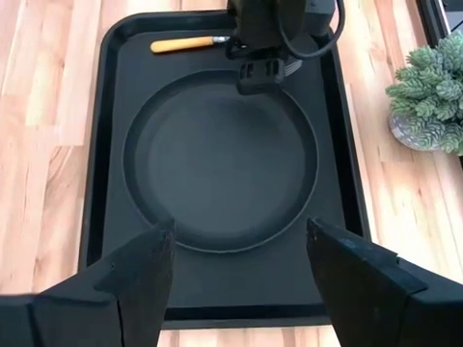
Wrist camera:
Should a centred tool travel away from or towards the left side of the frame to grab the plant @ (459, 94)? away from
Suppose the gripper grabbed at its current spot and missed the plant @ (459, 94); from the camera's view, was the miss to the right or left of the plant @ (459, 94)? left
